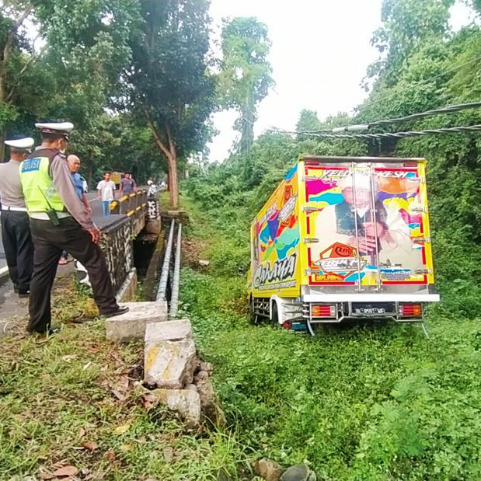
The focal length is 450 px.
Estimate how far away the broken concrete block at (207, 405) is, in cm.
368.4
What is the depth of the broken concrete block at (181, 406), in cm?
335.4
